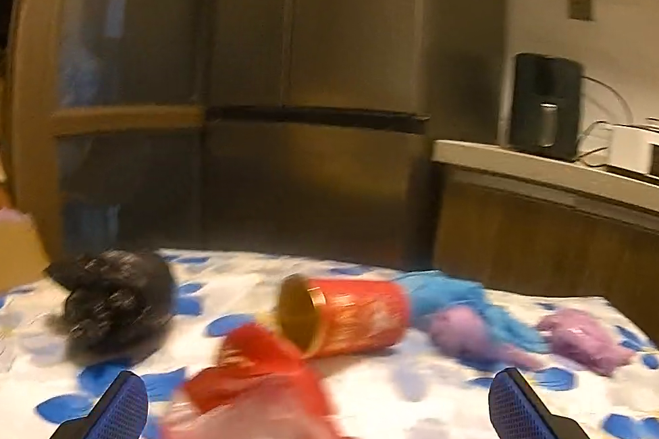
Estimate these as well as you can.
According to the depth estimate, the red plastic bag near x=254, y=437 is 141 millimetres from the camera.
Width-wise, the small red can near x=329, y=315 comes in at 52 millimetres.
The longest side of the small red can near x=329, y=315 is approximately 102 millimetres.
